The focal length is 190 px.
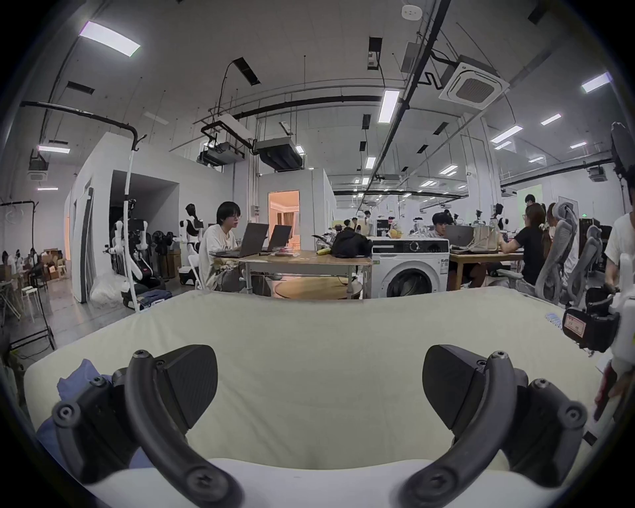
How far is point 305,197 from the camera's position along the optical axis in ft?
19.722

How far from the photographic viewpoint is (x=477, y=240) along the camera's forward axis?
3.927ft

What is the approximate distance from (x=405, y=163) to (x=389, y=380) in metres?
8.660

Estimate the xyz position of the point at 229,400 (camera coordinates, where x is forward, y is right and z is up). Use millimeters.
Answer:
(268, -171, -283)

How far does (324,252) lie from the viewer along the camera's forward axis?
4.200 ft

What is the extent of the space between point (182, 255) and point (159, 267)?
65.9 cm

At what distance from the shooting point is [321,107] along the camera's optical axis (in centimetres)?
476.9

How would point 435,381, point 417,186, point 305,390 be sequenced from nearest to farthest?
point 435,381
point 305,390
point 417,186

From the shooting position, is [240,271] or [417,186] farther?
[417,186]

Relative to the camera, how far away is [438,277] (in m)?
1.157

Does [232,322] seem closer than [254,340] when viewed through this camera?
No

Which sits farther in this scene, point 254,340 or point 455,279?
point 455,279

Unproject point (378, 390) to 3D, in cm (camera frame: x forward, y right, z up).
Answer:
(30.6, 12.3, -27.5)

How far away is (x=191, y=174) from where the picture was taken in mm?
4011

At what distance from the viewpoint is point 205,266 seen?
1.458m

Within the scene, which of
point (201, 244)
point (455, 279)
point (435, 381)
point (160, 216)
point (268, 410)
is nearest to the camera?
point (435, 381)

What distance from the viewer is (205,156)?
14.546 feet

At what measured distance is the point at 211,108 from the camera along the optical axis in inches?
132.70

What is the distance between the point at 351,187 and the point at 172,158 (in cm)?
641.9

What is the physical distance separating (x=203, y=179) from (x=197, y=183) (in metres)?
0.294

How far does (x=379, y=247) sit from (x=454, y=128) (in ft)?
24.168

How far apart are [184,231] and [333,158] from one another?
6.108 m

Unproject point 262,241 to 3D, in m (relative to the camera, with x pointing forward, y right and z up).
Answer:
(1.318, -0.396, 0.093)
